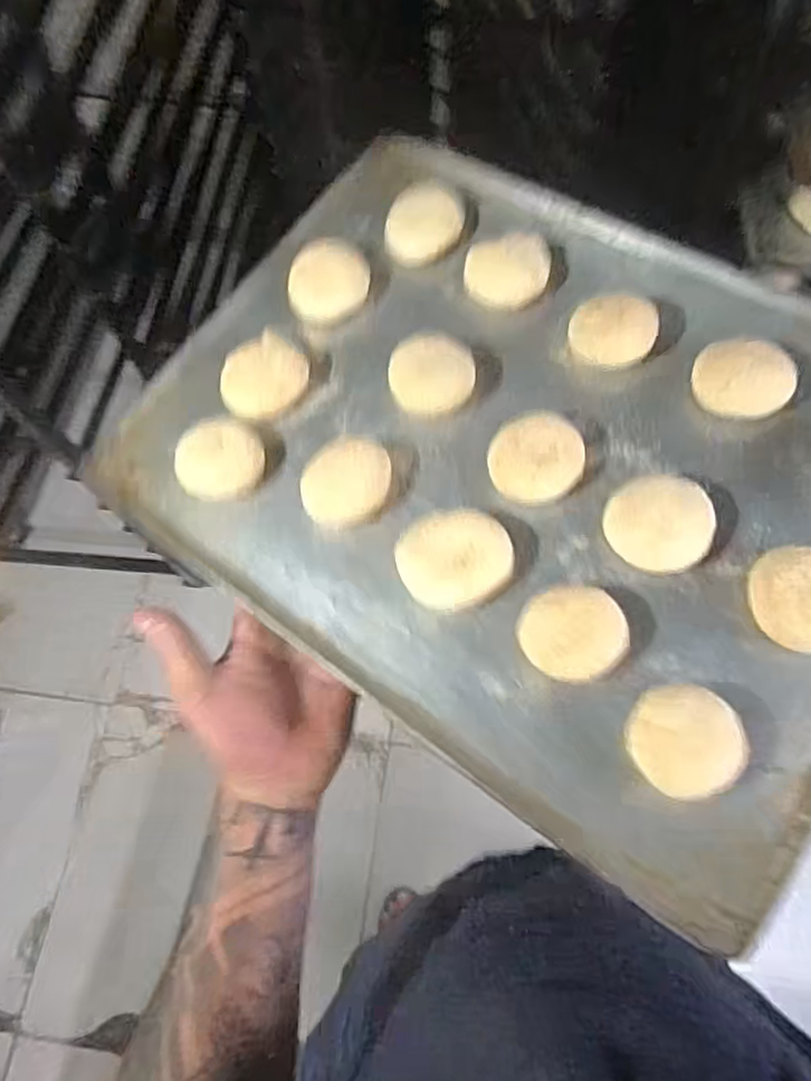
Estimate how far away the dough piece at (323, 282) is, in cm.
47.3
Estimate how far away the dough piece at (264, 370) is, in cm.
45.5
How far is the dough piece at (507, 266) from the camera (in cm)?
45.8
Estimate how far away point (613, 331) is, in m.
0.41
